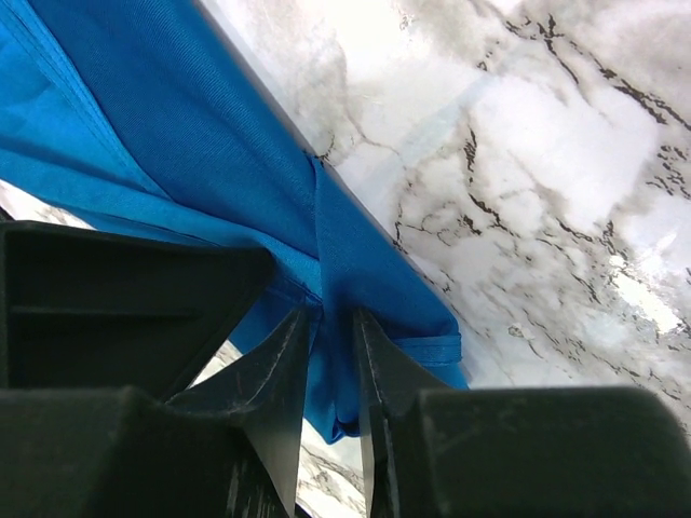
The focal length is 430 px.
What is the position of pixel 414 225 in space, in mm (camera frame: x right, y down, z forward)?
(20, -11, 128)

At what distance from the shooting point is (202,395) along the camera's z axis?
75 millimetres

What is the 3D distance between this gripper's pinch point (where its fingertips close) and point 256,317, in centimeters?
4.1

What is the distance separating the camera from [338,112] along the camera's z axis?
0.397 feet

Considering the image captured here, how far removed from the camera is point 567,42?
3.46 inches

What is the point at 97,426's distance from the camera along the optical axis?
0.034 m

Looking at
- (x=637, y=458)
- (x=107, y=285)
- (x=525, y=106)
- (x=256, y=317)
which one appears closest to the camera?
(x=637, y=458)

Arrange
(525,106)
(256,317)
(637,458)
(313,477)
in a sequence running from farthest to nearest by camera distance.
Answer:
(313,477), (256,317), (525,106), (637,458)

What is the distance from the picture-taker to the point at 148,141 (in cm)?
15.5

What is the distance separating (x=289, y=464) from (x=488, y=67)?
11.0cm

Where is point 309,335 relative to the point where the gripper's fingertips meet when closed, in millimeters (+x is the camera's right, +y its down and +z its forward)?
(-8, 7, 3)

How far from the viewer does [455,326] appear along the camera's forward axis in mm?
136

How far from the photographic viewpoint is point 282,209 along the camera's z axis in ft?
0.466

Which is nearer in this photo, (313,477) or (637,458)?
(637,458)

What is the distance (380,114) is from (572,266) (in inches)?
2.56

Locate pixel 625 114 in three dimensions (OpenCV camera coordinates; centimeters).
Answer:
(5.9, -3.1, 8.9)

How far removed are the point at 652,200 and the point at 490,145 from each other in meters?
0.038

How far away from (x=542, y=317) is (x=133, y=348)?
0.381 ft

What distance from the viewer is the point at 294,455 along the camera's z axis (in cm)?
11.8

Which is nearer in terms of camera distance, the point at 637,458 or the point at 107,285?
the point at 637,458

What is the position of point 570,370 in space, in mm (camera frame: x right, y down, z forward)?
(67, 33, 127)

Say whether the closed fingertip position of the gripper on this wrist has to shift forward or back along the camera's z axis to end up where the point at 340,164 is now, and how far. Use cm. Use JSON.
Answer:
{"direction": "back", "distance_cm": 1.9}

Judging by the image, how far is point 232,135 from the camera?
136mm

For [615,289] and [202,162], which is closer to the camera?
[615,289]

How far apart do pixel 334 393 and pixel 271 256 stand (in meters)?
0.058

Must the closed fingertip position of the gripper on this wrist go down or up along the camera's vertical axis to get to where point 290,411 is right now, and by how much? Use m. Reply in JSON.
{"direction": "down", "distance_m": 0.020}
